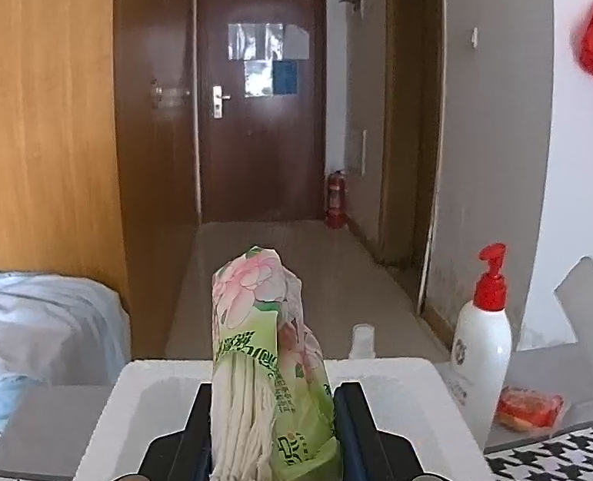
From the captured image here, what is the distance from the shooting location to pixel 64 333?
1057 millimetres

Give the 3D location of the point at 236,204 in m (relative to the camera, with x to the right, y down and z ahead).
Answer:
(-0.491, -0.302, 3.871)

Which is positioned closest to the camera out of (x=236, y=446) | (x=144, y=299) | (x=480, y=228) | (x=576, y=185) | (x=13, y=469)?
(x=236, y=446)

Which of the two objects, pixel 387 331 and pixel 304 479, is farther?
pixel 387 331

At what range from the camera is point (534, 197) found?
1.38 m

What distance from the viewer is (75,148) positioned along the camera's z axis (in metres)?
1.22

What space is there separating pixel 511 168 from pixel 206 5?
9.354 feet

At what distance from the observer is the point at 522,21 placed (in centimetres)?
132.6

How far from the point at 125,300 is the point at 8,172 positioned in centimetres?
53.5

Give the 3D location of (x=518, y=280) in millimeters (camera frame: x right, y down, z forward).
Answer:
(755, 124, 1481)

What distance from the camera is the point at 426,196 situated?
246.6cm

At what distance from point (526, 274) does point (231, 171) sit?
9.075 feet

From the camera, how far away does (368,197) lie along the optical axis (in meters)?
3.24

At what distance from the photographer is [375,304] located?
244.6 centimetres

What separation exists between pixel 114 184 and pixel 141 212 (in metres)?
0.35

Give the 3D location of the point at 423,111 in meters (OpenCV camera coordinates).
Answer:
(0.730, -0.750, 2.595)

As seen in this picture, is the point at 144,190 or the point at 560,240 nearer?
the point at 560,240

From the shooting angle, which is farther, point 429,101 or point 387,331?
point 429,101

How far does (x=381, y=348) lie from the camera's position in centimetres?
202.5

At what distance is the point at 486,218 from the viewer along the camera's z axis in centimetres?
168.9

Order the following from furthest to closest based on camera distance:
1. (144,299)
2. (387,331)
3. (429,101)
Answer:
1. (429,101)
2. (387,331)
3. (144,299)

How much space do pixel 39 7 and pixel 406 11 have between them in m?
2.08

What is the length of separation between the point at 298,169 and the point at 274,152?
0.24 m
